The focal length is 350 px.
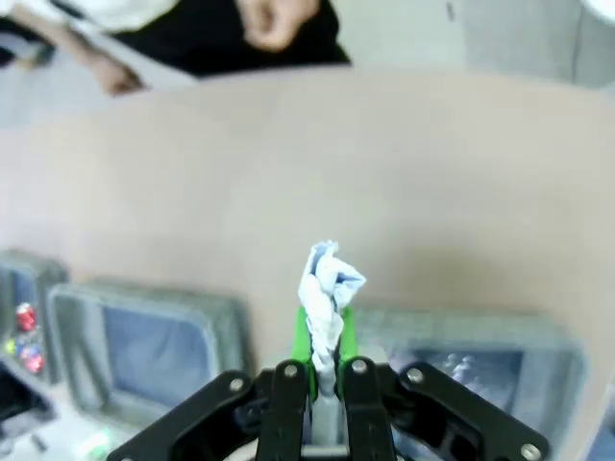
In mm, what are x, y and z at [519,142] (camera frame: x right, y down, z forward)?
(220, -99, 309)

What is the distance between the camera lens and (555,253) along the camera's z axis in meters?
0.304

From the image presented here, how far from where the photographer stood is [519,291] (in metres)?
0.318

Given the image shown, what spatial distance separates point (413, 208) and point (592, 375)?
29.9 centimetres

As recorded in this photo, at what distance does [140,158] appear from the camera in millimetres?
447

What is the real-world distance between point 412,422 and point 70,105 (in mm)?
2351

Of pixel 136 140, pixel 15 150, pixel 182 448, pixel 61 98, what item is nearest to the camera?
pixel 182 448

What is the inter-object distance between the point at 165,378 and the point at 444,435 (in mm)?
460

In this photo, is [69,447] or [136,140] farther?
[69,447]

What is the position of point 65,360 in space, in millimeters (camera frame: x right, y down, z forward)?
(-361, 184, 423)

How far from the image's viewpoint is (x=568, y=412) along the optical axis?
23.5 centimetres

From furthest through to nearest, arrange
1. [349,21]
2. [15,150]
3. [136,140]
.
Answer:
[349,21]
[15,150]
[136,140]

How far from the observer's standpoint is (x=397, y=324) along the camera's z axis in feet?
1.010

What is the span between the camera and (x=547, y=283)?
0.308m

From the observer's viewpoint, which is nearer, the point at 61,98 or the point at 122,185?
the point at 122,185

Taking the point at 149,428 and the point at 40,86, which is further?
the point at 40,86

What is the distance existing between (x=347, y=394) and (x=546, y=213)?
0.323 metres

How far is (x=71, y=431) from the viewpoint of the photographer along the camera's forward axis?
0.644 meters

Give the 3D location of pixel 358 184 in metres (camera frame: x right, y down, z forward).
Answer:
(0.055, -0.056, 0.363)

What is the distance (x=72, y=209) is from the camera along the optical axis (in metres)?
0.500

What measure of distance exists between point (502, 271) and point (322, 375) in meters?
0.283

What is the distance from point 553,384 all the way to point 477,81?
333mm

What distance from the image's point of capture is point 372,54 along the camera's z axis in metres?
1.214
